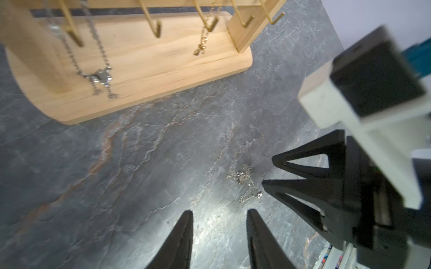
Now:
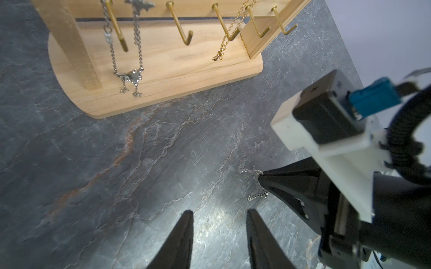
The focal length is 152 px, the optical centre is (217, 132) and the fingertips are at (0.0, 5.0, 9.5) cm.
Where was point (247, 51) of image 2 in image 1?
[235, 45]
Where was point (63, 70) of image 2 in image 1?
[22, 73]
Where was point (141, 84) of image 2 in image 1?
[117, 84]
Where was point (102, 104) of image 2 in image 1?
[72, 108]
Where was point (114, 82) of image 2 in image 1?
[86, 83]
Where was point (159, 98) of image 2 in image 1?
[139, 99]
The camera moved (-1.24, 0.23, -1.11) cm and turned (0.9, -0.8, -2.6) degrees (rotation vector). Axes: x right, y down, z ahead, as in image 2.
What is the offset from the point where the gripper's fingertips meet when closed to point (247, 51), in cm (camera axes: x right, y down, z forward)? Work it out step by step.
Match in image 1: (235, 45)
Lens distortion: small
Without the rotation = (235, 45) rotated by (-0.9, 0.8, 2.6) degrees = (241, 49)
Parallax in x = 241 - 247 = -6 px, too small to triangulate
Depth by eye ≈ 23.8 cm
Right of the camera ≈ 4.7 cm
Down from the camera ≈ -11.9 cm
From the fingertips = (right, down, depth) - fingertips = (4.7, -11.9, 23.8) - (0.0, 5.0, 9.5) = (4.7, -16.9, 14.3) cm
Between the fingers? no
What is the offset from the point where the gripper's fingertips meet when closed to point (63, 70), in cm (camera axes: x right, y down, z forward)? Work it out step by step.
Match in image 1: (22, 73)
Lens distortion: small
Without the rotation = (22, 73) rotated by (-0.9, 0.8, 2.6) degrees = (31, 68)
Parallax in x = 31 - 63 = -32 px
Pixels from centre = 31 - 217 = -186 px
Depth = (focal length * move right - pixels from centre * move ahead) / parallax = (152 * (-1.24) - (-186) * (-1.11)) / (-32) = (-188.48 - 206.46) / (-32) = -394.94 / (-32) = 12.3 cm
Right of the camera ≈ -12.5 cm
Down from the camera ≈ -4.7 cm
From the fingertips = (right, down, depth) - fingertips = (-12.5, -4.7, 12.3) - (0.0, 5.0, 9.5) = (-12.5, -9.7, 2.8) cm
Between the fingers? no
